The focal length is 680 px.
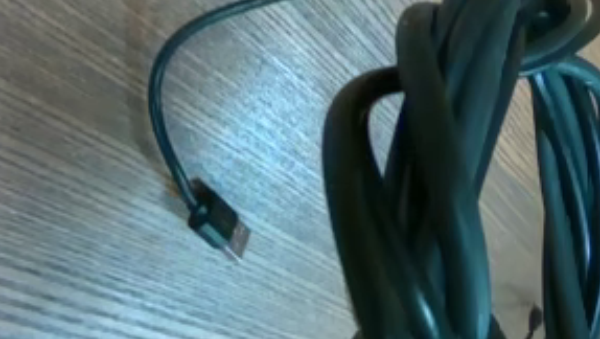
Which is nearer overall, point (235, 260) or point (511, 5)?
point (511, 5)

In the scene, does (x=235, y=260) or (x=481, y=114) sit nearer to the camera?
(x=481, y=114)

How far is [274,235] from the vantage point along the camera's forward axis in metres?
0.27

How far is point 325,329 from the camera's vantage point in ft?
1.03

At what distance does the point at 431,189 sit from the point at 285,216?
18.7 cm

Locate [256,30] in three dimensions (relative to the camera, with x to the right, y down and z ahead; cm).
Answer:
(-1.3, -4.4, 21.6)

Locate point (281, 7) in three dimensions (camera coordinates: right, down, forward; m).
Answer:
(-0.005, -0.052, 0.217)

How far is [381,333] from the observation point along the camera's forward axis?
0.252 feet

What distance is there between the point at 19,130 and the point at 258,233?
0.10 metres

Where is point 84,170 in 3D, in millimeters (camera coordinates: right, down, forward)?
(-60, 0, 211)

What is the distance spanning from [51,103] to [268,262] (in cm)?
10.9

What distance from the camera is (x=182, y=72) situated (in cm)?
21.1

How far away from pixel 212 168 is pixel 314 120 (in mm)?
40

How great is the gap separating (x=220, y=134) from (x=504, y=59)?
14.9 cm

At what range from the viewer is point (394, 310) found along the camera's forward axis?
7.7cm

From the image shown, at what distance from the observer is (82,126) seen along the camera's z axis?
0.20 m

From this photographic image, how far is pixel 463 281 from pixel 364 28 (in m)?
0.17

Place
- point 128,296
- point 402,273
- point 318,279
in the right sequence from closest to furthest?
1. point 402,273
2. point 128,296
3. point 318,279

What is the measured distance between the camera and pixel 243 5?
209 mm

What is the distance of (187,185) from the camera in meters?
0.23

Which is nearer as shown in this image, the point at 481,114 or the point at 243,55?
the point at 481,114

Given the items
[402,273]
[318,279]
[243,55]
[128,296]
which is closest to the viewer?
[402,273]

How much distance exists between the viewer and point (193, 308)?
264 mm
